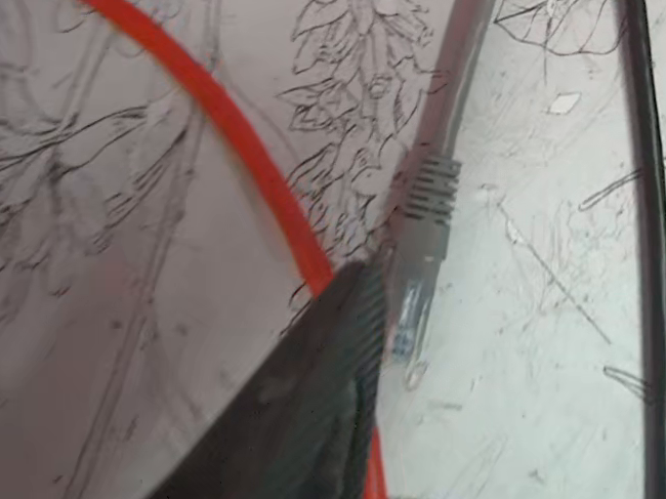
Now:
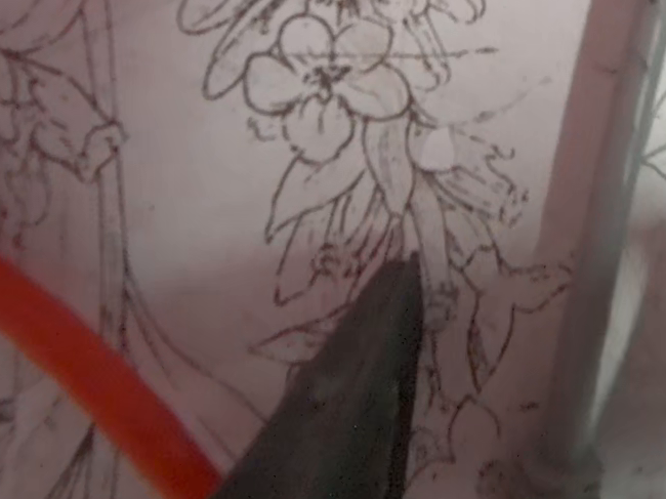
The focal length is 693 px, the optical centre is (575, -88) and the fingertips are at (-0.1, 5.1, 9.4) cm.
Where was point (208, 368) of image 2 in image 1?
[252, 102]
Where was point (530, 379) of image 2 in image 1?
[425, 129]
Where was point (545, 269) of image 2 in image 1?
[440, 72]
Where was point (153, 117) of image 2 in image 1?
out of view
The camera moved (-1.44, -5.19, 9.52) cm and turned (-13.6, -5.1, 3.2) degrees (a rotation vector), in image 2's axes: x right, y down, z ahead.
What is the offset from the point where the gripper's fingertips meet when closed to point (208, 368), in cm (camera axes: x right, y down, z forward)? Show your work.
Match in image 1: (252, 102)
Lens distortion: small
Without the rotation = (252, 102) rotated by (13.6, 5.1, -3.2) degrees = (340, -56)
Disparity in y = -56 − 368 = -424 px
Pixels from centre = -56 − (-88) = 32 px
Depth = (focal length × move down − pixels from centre × move ahead) ÷ disparity = (693 × (-5.19) − 32 × 9.52) ÷ (-424) = (-3596.67 − 304.64) ÷ (-424) = -3901.31 ÷ (-424) = 9.2 cm
Right of the camera ≈ -4.9 cm
Down from the camera ≈ 5.7 cm
From the fingertips = (right, down, depth) − fingertips = (-4.9, 5.7, 9.2) − (-0.1, 5.1, 9.4) = (-4.8, 0.6, -0.2) cm
Between the fingers? maybe
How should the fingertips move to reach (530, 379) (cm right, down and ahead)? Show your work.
Match in image 1: (425, 129)
Lens distortion: small
Without the rotation = (425, 129) rotated by (13.6, 5.1, -3.2) degrees = (501, -38)
Disparity in y = -38 − 379 = -417 px
Pixels from centre = -38 − (-88) = 50 px
Depth = (focal length × move down − pixels from centre × move ahead) ÷ disparity = (693 × (-5.19) − 50 × 9.52) ÷ (-417) = (-3596.67 − 476) ÷ (-417) = -4072.67 ÷ (-417) = 9.8 cm
Right of the camera ≈ -0.6 cm
Down from the camera ≈ 6.2 cm
From the fingertips = (right, down, depth) − fingertips = (-0.6, 6.2, 9.8) − (-0.1, 5.1, 9.4) = (-0.5, 1.1, 0.4) cm
Between the fingers? maybe
